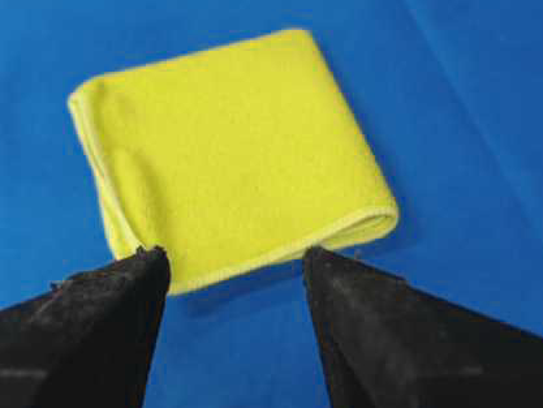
Depth reading at point column 410, row 390?
8.8 centimeters.
Could you tell me how far apart point column 498, row 262 and point column 43, row 111 really are?
About 26.9 centimeters, straight-line.
Say which is nearer to the lens: point column 156, row 253 or point column 18, row 239.
Pretty sure it's point column 156, row 253.
Is the separation between point column 498, row 262 and the camera under 20 centimeters? Reply YES or NO.
NO
Is point column 78, row 188 less than 84 centimeters out from the lens? Reply YES or NO.
YES
